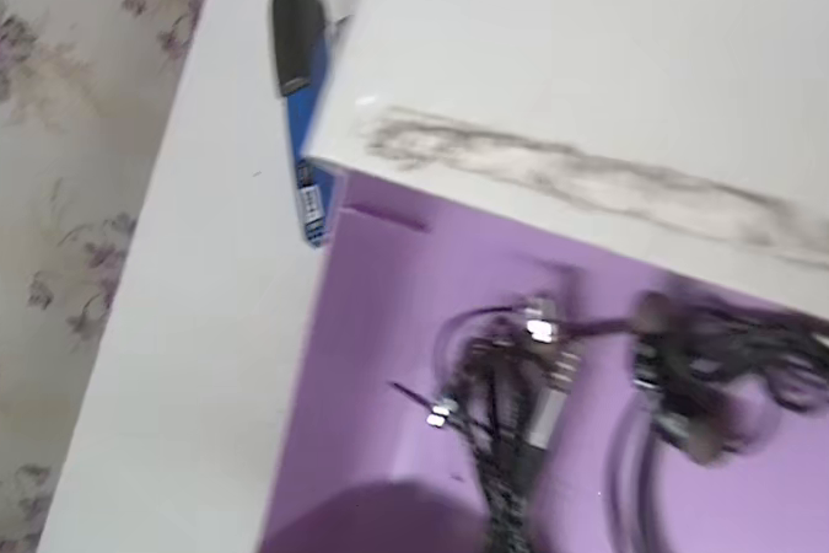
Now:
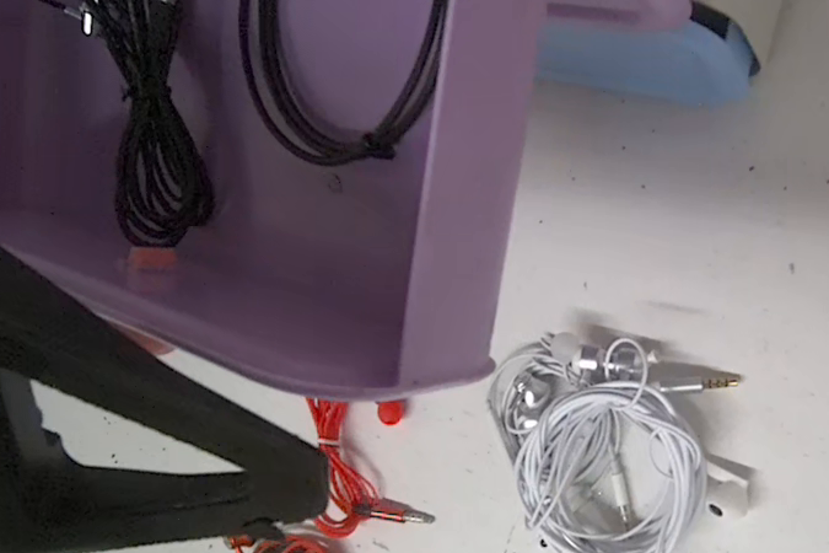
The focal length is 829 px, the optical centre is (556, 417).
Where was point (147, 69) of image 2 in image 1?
[510, 497]
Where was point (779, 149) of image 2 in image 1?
out of view
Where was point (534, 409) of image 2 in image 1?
out of view
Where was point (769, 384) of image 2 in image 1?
out of view
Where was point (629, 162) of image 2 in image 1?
out of view
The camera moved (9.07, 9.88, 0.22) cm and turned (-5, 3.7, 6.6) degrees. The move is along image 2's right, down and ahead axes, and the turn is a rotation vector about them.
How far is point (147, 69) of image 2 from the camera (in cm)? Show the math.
Same point in image 1: (510, 497)
Lens distortion: small, but non-square pixels can throw off triangulation
Depth by eye ≈ 24.0 cm
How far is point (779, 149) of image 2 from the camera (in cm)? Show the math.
Same point in image 1: out of view, so can't triangulate
Depth by eye ≈ 31.9 cm
